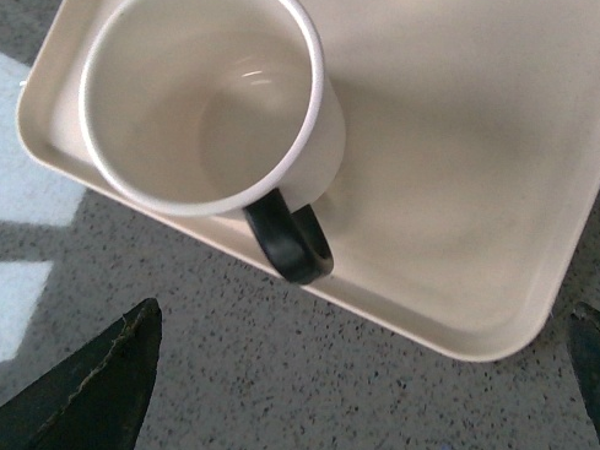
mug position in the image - x=207, y=91
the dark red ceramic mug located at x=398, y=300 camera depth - No dark red ceramic mug visible
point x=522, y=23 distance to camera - 23.7 centimetres
